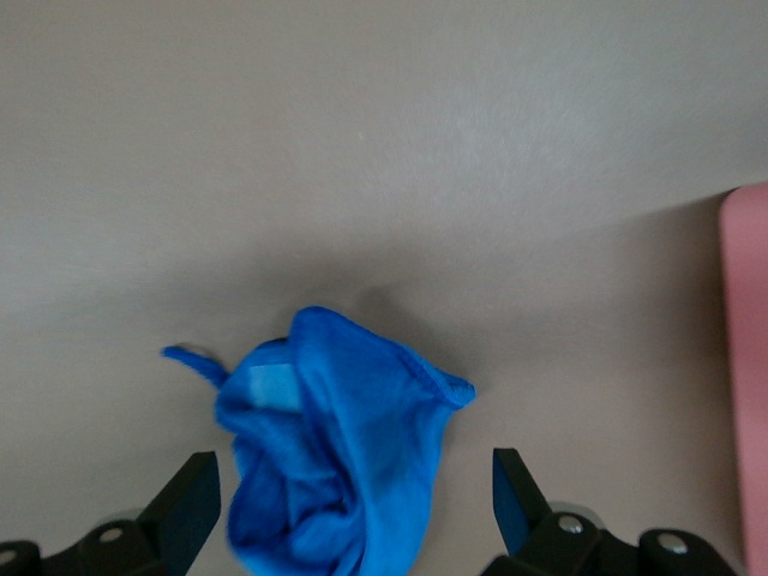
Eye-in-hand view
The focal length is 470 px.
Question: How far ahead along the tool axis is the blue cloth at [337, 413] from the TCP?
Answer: About 4.3 cm along the axis.

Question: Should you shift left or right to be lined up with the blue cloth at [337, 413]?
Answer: Left for the blue cloth at [337, 413].

